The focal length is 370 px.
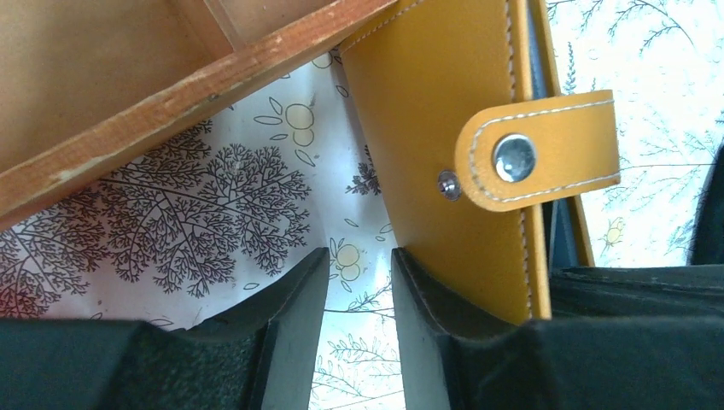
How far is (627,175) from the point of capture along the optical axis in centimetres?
22.7

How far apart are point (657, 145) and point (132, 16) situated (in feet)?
0.952

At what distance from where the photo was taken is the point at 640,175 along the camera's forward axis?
0.233 metres

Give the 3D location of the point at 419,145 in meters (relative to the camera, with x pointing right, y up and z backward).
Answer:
(0.017, 0.019, -0.109)

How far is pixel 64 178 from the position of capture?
0.073 m

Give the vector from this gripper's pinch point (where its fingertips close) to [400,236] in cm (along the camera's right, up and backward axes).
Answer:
(1.6, 0.8, 1.0)

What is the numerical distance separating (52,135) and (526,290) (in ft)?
0.455

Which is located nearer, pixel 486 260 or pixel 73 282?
pixel 486 260

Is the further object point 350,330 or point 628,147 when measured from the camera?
point 628,147

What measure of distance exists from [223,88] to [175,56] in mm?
50

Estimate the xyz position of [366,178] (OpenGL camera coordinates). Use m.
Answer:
(0.001, 0.013, -0.154)

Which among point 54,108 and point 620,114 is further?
point 620,114

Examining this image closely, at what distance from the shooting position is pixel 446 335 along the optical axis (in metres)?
0.063

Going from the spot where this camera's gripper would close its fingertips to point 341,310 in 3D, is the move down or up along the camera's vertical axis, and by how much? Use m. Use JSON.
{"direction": "down", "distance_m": 0.025}

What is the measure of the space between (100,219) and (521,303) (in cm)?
12.8

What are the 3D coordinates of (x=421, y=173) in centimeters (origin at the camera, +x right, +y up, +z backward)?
(1.8, 1.1, -11.3)

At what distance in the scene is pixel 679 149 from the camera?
0.246m

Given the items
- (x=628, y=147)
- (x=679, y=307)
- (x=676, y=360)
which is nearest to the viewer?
(x=676, y=360)

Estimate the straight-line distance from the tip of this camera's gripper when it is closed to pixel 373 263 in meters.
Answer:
0.015

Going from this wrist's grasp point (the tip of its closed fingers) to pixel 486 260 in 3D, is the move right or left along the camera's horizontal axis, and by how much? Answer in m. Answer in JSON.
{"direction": "right", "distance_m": 0.034}

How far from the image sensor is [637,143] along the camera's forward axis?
0.227m

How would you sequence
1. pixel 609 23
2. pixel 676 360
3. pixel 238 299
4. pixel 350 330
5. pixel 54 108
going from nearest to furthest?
1. pixel 676 360
2. pixel 54 108
3. pixel 238 299
4. pixel 350 330
5. pixel 609 23

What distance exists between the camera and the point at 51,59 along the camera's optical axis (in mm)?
104

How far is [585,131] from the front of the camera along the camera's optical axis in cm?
7.9

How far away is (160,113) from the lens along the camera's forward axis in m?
0.079

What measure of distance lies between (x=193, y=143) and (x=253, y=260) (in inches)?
1.89

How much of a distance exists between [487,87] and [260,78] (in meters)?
0.056
